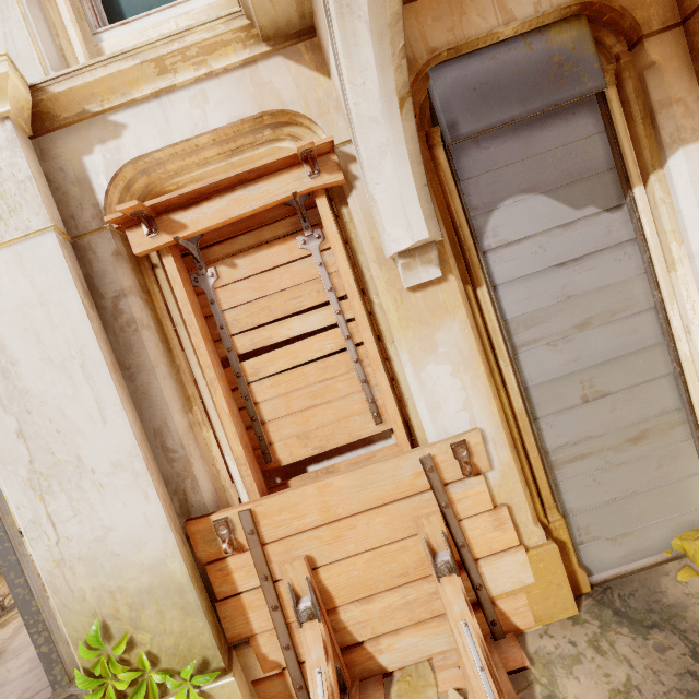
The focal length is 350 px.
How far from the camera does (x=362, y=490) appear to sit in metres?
2.55

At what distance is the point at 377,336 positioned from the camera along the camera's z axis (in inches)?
107

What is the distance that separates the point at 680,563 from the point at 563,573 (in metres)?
1.03

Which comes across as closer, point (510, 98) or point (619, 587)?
point (510, 98)

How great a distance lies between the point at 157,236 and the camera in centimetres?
242

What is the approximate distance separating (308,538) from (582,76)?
12.7ft

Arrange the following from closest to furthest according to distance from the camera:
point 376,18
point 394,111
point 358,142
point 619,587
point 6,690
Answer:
point 376,18 → point 394,111 → point 358,142 → point 619,587 → point 6,690

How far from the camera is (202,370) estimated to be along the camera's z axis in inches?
106

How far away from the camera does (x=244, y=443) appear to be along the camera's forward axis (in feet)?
8.65

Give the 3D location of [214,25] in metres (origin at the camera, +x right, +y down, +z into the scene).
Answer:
(-0.87, -2.08, 2.24)

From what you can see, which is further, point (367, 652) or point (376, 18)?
point (367, 652)

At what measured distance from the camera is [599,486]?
9.19 ft

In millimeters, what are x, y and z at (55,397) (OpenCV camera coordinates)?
(-1938, 313, 2301)

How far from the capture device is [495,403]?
8.40 ft

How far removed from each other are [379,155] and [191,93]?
1436 millimetres

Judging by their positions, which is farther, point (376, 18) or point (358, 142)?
point (358, 142)

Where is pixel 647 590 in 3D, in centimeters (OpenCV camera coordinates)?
(224, 181, 263)

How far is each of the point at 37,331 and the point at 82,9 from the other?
96.1 inches

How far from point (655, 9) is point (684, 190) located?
4.03 feet

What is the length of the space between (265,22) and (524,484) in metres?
3.62

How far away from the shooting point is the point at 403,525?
257 cm

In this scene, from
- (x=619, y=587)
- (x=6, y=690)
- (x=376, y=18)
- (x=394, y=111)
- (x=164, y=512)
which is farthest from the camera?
(x=6, y=690)

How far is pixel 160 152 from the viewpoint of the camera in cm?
246
